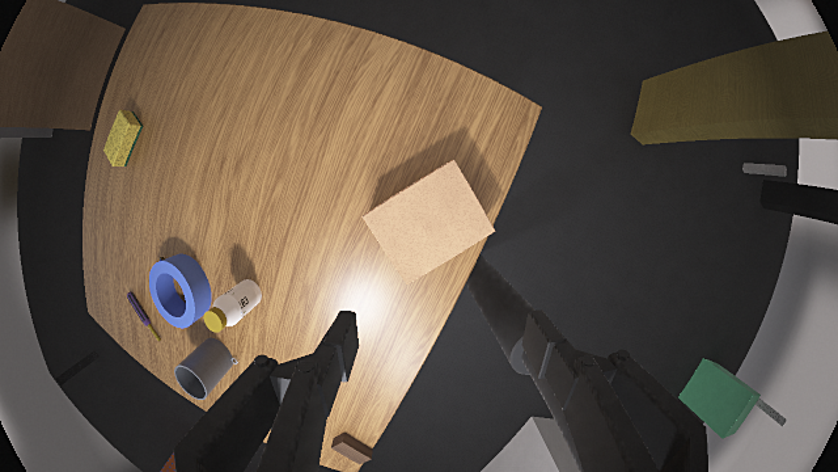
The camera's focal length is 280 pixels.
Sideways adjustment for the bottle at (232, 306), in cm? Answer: 25 left
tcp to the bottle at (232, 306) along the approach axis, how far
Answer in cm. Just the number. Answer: 17
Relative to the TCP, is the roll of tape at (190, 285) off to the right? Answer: no
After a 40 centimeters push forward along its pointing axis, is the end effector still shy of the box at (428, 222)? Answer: no
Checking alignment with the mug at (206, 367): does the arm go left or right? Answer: left
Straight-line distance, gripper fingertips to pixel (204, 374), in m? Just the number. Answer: 0.44
